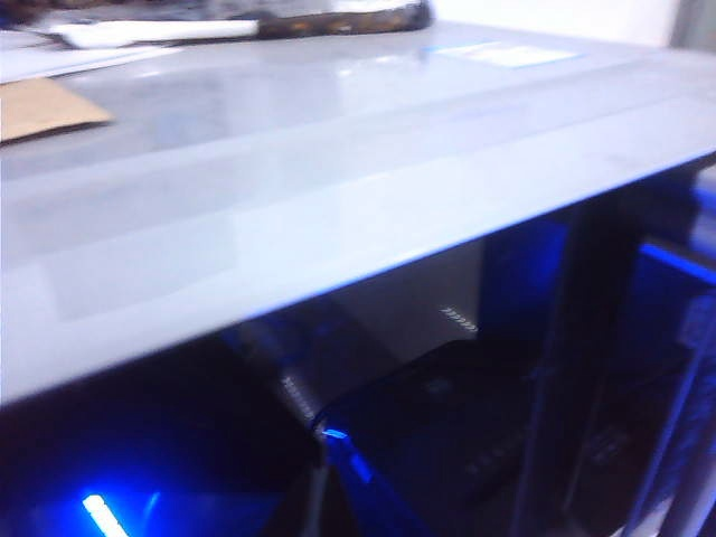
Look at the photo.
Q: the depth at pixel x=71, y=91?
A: About 180 millimeters
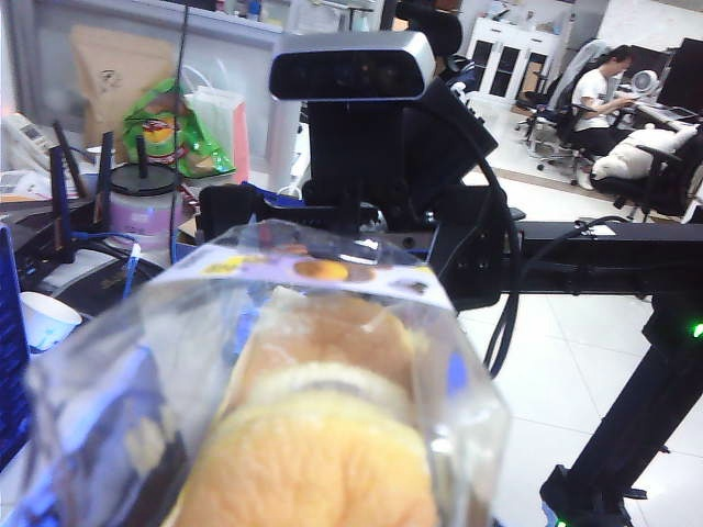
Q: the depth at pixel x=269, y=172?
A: About 1252 millimeters
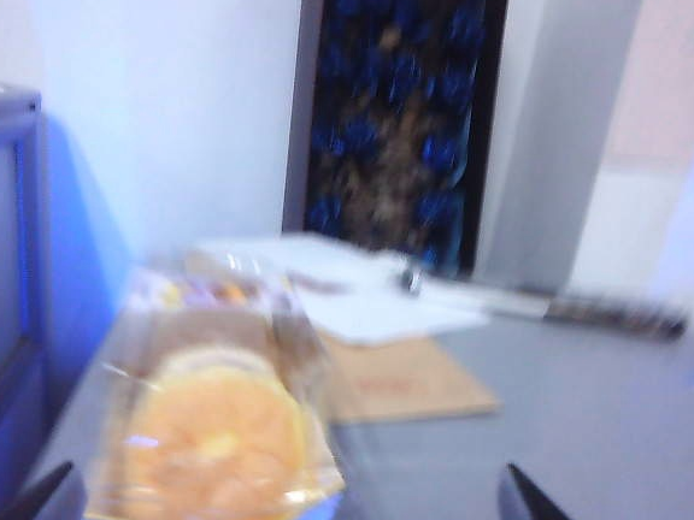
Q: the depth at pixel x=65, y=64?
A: About 634 millimeters
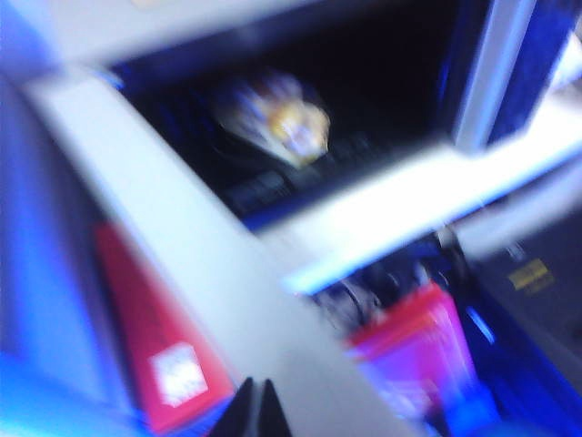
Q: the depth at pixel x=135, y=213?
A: About 173 millimeters
